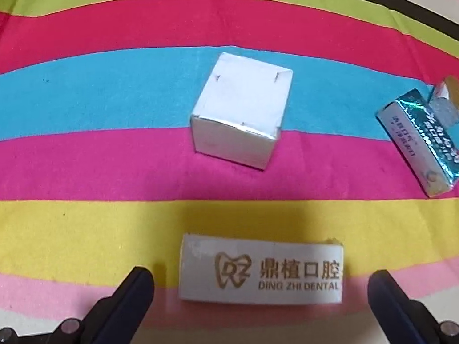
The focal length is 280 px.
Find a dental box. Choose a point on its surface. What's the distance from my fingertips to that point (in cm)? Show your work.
Where the fingertips would meet: at (259, 267), depth: about 13.1 cm
Dental box: at (261, 275), depth: about 11.9 cm
Forward = object depth - fingertip depth = 11.9 - 13.1 = -1.2 cm
Right of the fingertips: about 0.1 cm
Down from the fingertips: about 0.1 cm
Distance = sqrt(forward^2 + right^2 + down^2) = sqrt((-1.2)^2 + 0.1^2 + 0.1^2) = 1.2 cm
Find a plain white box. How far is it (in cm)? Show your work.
Position in the image: (242, 115)
Opposite edges: (198, 98), (281, 121)
Span in pixels = sqrt((281 - 198)^2 + (121 - 98)^2) = 86 px
Physical span: about 3.8 cm
Distance = focal length * physical span / span in pixels = 280 * 3.8 / 86 = 12.4 cm
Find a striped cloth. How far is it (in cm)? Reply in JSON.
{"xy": [35, 226], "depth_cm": 11.5}
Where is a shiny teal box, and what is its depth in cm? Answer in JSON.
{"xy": [422, 142], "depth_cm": 15.0}
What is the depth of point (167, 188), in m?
0.136
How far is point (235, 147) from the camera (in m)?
0.129
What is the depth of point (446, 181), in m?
0.146
